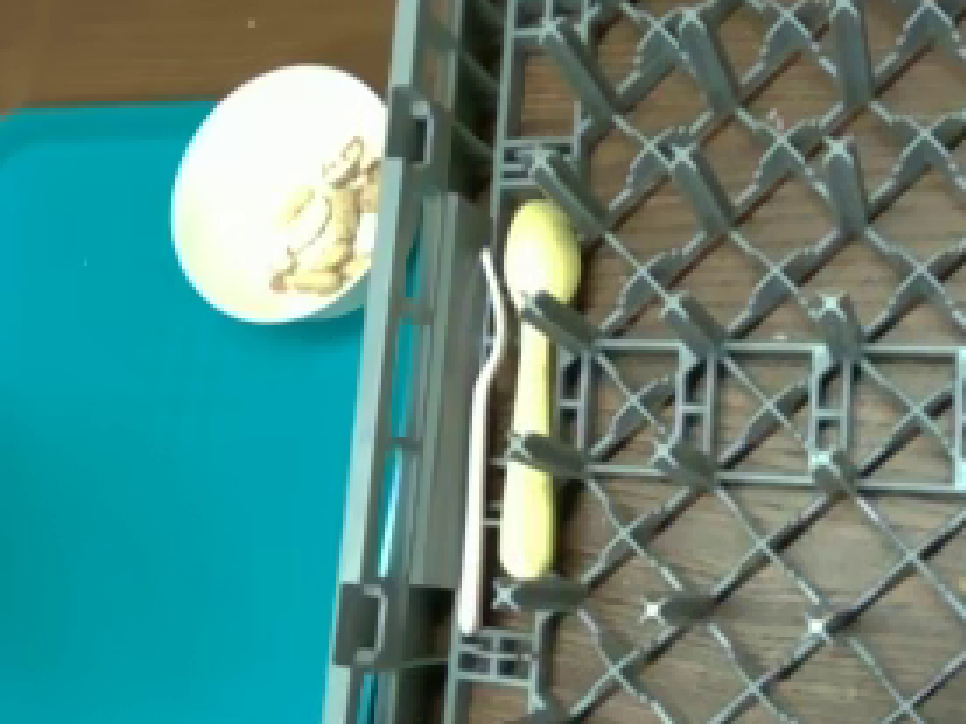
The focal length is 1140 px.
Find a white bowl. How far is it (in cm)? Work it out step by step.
Pixel: (285, 120)
Opposite edges: (260, 324), (290, 67)
Apparent size = √((290 − 260)² + (324 − 67)²) = 259 px
Actual size ≈ 12.3 cm
Depth = focal length × actual size ÷ apparent size = 1140 × 12.3 ÷ 259 = 54.1 cm
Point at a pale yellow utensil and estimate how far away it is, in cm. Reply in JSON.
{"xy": [544, 243], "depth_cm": 46.8}
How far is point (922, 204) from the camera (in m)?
0.44
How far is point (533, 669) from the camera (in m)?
0.46
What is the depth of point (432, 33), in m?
0.45
